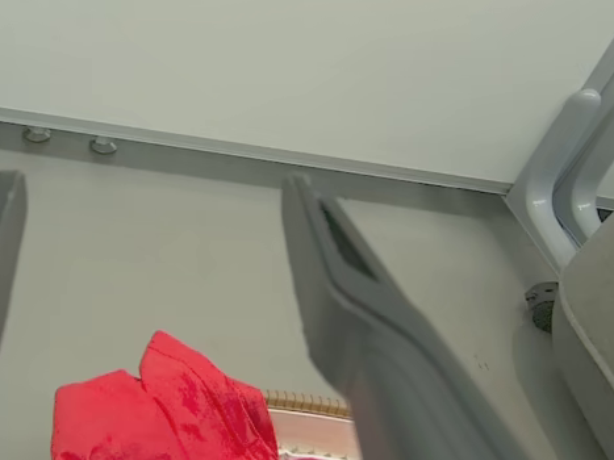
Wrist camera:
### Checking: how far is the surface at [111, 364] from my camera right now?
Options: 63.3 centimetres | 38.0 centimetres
63.3 centimetres

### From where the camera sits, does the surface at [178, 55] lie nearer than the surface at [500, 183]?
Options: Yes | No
Yes

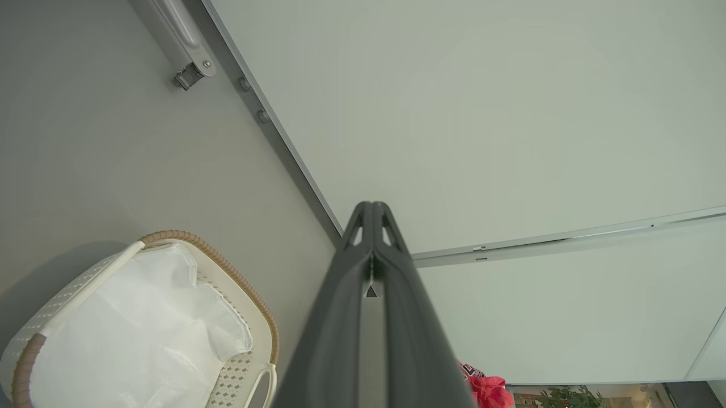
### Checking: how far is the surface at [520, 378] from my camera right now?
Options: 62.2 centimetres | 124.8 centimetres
124.8 centimetres

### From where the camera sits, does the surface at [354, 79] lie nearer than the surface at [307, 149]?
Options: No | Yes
Yes

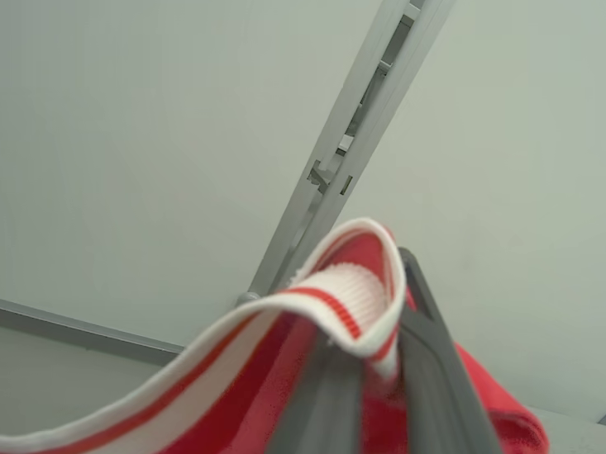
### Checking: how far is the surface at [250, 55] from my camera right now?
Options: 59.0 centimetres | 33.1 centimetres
59.0 centimetres

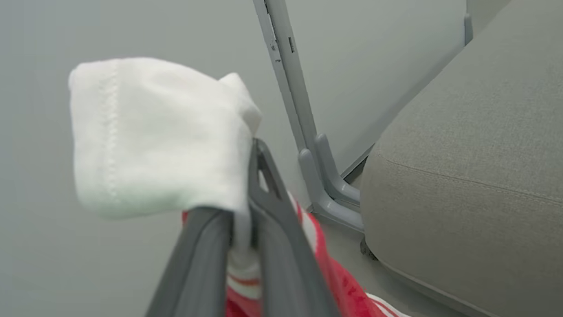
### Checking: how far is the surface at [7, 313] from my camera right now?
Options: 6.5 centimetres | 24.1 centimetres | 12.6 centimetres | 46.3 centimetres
46.3 centimetres

